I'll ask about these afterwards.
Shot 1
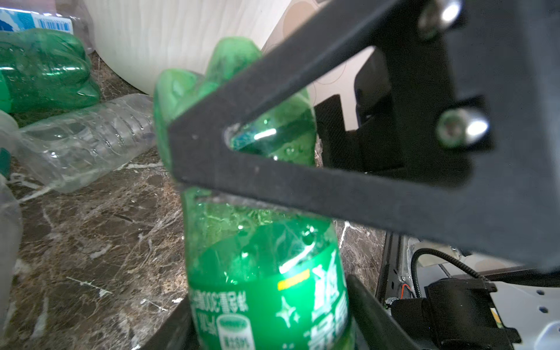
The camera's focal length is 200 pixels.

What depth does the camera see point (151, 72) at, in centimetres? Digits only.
24.6

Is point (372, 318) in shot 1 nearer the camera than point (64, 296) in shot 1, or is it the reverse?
point (372, 318) in shot 1

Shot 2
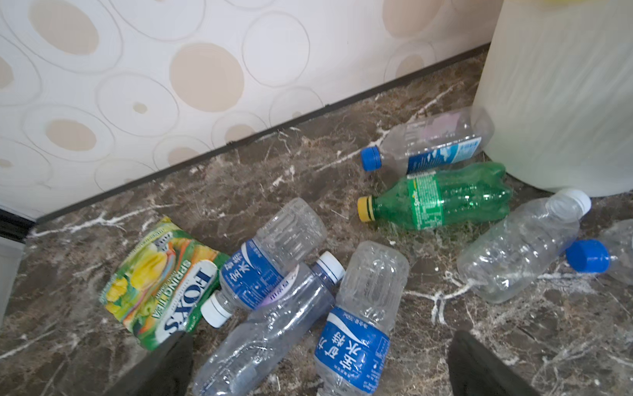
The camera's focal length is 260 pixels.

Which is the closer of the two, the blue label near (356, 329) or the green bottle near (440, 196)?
blue label

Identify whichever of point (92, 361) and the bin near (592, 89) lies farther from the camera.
point (92, 361)

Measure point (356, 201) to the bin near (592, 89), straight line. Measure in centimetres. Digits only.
24.6

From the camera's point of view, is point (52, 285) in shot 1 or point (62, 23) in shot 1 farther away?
point (62, 23) in shot 1

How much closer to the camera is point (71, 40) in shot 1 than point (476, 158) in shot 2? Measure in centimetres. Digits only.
17.9

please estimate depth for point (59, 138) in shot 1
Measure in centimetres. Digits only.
15.5

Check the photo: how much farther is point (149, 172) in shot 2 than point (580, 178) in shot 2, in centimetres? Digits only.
21.2

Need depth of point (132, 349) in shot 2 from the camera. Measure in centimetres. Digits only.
32.6

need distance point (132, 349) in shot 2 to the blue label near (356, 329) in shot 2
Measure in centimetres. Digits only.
29.1

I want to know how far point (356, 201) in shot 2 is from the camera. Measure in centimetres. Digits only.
36.2

